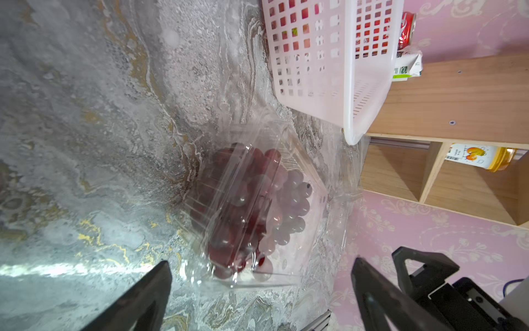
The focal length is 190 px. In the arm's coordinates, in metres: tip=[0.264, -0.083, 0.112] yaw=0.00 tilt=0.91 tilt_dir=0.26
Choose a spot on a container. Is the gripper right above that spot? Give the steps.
Container: pixel (250, 211)
Where the gripper would land: (168, 206)
Error right in the picture ≈ 0.031 m
Error up in the picture ≈ 0.004 m
Picture right, in the arm's axes = (cos(yaw), sin(yaw)) = (cos(0.00), sin(0.00)) = (1.000, 0.000)
Picture up, in the arm's axes = (-sin(yaw), cos(yaw)) = (0.000, 1.000)
Move = error right · picture right + error up · picture up = 0.031 · (1.000, 0.000) + 0.004 · (0.000, 1.000) = (0.031, 0.004) m
Target = tip + move = (0.264, -0.083) + (0.031, 0.004) = (0.295, -0.079) m
Length of the move = √(0.031² + 0.004²) = 0.031 m
Lined up (within 0.02 m)? 0.031 ≥ 0.02, so no
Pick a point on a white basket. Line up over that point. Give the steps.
White basket: pixel (322, 33)
Where the gripper would land: (168, 206)
Error right in the picture ≈ 0.104 m
Error up in the picture ≈ 0.130 m
Picture right, in the arm's axes = (cos(yaw), sin(yaw)) = (cos(0.00), sin(0.00)) = (1.000, 0.000)
Picture up, in the arm's axes = (-sin(yaw), cos(yaw)) = (0.000, 1.000)
Move = error right · picture right + error up · picture up = 0.104 · (1.000, 0.000) + 0.130 · (0.000, 1.000) = (0.104, 0.130) m
Target = tip + move = (0.264, -0.083) + (0.104, 0.130) = (0.368, 0.047) m
Length of the move = √(0.104² + 0.130²) = 0.166 m
Already lined up (within 0.02 m)? 0.166 ≥ 0.02, so no
